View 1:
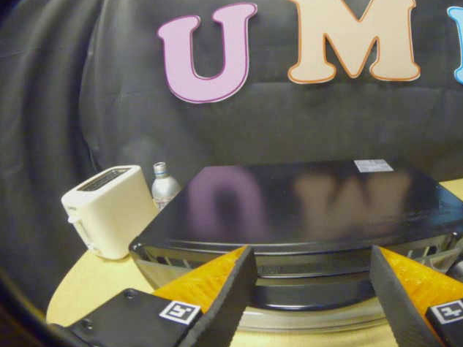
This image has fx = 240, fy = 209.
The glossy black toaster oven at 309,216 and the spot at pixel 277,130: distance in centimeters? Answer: about 43.8 centimeters
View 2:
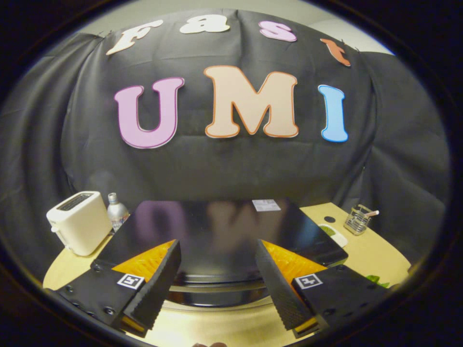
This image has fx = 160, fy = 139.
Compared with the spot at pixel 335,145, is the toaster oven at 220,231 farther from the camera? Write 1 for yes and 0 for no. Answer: 0
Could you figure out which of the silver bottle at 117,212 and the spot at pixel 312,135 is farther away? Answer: the spot at pixel 312,135
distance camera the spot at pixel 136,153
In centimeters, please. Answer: about 52.2 centimeters
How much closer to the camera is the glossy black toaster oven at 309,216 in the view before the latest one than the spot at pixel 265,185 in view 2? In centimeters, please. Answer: 42.1 centimeters
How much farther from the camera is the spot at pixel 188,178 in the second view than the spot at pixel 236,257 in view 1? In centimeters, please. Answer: 43.7 centimeters
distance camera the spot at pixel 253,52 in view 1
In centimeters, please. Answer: about 52.9 centimeters
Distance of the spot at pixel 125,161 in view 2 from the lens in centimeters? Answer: about 52.6 centimeters
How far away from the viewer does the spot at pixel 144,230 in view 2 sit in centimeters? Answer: about 20.4 centimeters
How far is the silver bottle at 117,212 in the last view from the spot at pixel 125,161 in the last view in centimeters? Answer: about 29.9 centimeters
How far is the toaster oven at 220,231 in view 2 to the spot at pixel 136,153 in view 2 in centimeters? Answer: about 49.5 centimeters
